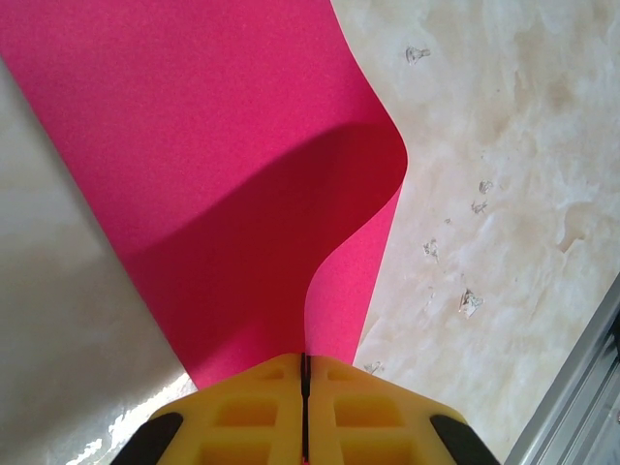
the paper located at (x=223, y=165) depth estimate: 4 in
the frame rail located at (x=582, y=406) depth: 10 in
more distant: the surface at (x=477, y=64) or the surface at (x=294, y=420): the surface at (x=477, y=64)
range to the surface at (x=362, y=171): 5 in
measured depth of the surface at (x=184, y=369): 4 in
